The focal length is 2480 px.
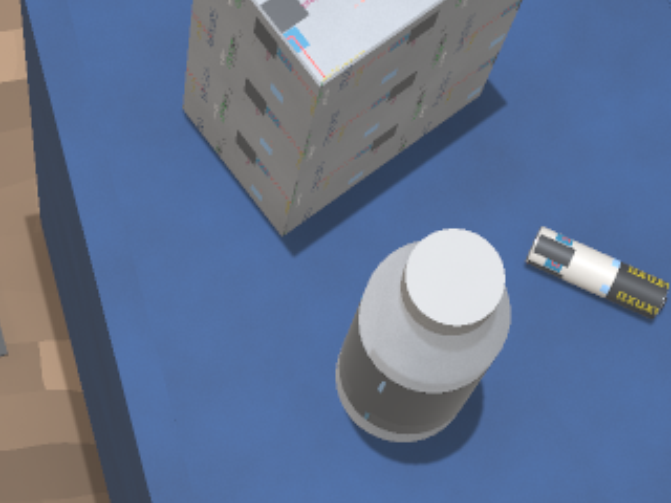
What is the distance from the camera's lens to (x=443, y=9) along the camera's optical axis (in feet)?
2.455

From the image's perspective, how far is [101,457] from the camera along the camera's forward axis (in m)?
1.167

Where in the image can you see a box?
[357, 3]

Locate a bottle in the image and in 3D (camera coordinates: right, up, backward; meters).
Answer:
(424, 336), at (0.027, -0.026, -0.757)

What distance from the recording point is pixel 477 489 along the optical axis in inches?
34.13

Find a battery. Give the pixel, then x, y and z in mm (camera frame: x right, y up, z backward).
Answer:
[598, 273], at (93, -8, -877)

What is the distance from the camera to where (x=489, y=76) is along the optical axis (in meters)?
0.908
